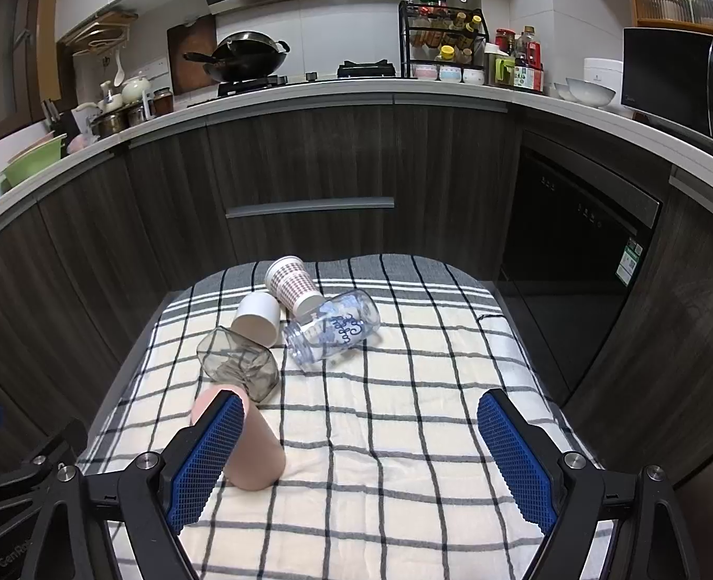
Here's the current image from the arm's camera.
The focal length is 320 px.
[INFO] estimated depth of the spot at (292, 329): 40.3 centimeters
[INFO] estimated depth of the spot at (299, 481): 29.5 centimeters
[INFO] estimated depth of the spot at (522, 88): 81.5 centimeters
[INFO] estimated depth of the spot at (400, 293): 54.8 centimeters
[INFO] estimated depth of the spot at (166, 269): 123.9 centimeters
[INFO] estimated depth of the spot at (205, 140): 91.7 centimeters
